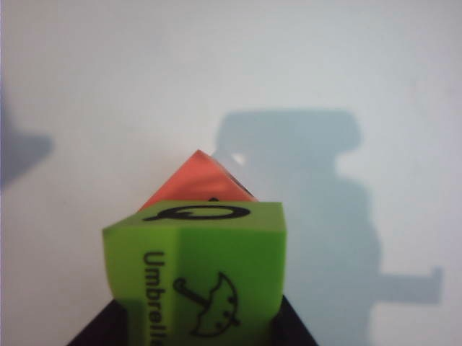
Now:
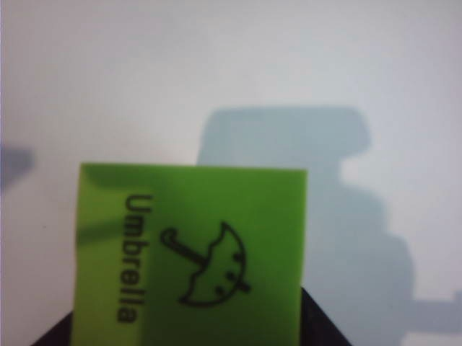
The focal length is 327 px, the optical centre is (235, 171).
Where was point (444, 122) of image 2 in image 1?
[394, 97]
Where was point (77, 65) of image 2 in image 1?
[87, 64]
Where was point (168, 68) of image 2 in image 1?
[164, 63]
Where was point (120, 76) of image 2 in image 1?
[123, 72]
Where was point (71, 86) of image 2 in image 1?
[82, 82]
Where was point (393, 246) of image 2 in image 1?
[355, 201]
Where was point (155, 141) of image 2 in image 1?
[156, 125]
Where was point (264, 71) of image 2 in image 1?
[244, 62]
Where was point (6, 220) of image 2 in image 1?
[33, 198]
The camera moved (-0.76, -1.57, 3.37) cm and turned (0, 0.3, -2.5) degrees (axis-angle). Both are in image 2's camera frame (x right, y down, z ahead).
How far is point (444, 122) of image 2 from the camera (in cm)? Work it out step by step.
Match in image 1: (394, 97)
Lens distortion: small
Corrected for the turn = (394, 97) rotated by (0, -0.3, 2.5) degrees = (395, 104)
Parallax in x = 395 - 444 = -49 px
Pixels from centre = 395 - 235 = 160 px
Depth = (focal length × move right - pixels from centre × move ahead) / parallax = (327 × (-0.76) - 160 × 3.37) / (-49) = (-248.52 - 539.2) / (-49) = -787.72 / (-49) = 16.1 cm
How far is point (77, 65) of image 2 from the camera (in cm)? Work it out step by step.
Match in image 1: (87, 64)
Lens distortion: small
Corrected for the turn = (87, 64) rotated by (0, -0.3, 2.5) degrees = (90, 57)
Parallax in x = 90 - 77 = 13 px
Pixels from centre = 90 - 235 = -145 px
Depth = (focal length × move right - pixels from centre × move ahead) / parallax = (327 × (-0.76) - (-145) × 3.37) / 13 = (-248.52 - (-488.65)) / 13 = 240.13 / 13 = 18.5 cm
